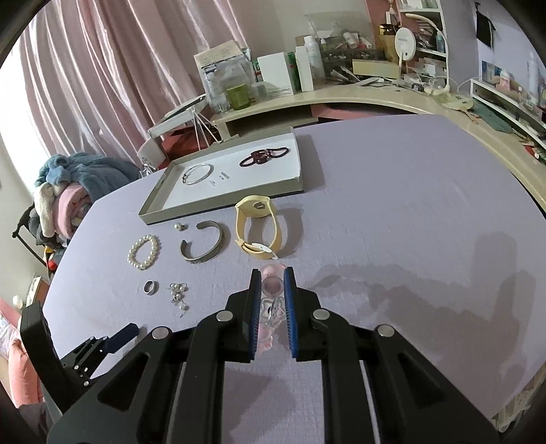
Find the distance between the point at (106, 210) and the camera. 48.1 cm
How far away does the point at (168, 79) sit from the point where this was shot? 79.3 cm
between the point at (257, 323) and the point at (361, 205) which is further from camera the point at (361, 205)
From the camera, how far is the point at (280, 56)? 60.6 cm
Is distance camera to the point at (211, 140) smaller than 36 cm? nope
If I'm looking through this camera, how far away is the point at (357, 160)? 31.4 cm
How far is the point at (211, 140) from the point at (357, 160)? 61.7 cm
